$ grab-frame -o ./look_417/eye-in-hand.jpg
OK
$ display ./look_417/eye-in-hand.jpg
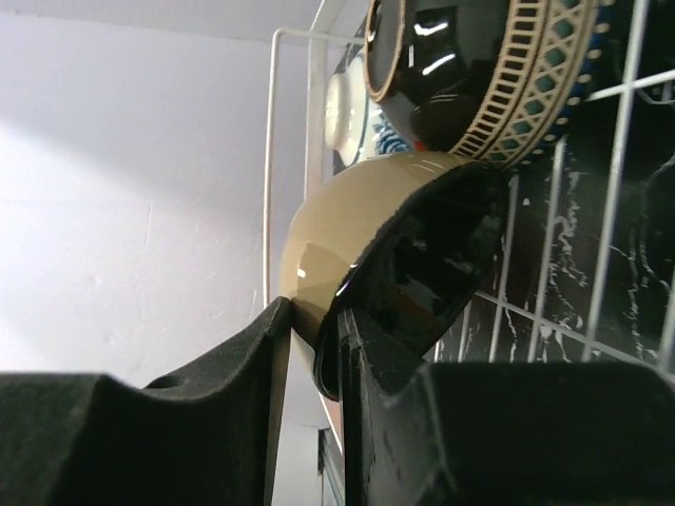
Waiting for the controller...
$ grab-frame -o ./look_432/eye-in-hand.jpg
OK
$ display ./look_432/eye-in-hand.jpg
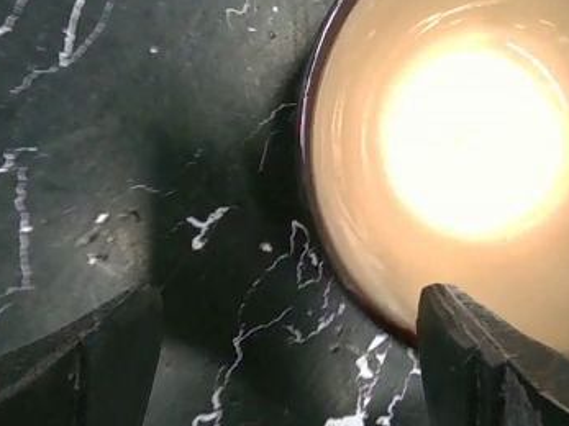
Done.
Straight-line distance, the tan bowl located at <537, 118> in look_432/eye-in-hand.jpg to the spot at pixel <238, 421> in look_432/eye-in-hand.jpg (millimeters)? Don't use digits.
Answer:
One hundred thirty-three millimetres
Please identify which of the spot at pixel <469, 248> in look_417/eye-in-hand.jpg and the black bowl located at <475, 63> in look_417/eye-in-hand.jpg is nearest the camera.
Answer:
The black bowl located at <475, 63> in look_417/eye-in-hand.jpg
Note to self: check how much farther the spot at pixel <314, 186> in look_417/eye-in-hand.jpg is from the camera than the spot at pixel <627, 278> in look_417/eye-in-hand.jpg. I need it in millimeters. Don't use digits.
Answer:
One hundred seventy-five millimetres
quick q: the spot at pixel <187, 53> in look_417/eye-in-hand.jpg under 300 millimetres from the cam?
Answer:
Nope
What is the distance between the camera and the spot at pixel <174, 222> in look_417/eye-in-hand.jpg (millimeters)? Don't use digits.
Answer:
Seven hundred thirty-seven millimetres
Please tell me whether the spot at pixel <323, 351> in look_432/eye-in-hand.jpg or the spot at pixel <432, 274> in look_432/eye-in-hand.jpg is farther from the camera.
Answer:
The spot at pixel <323, 351> in look_432/eye-in-hand.jpg
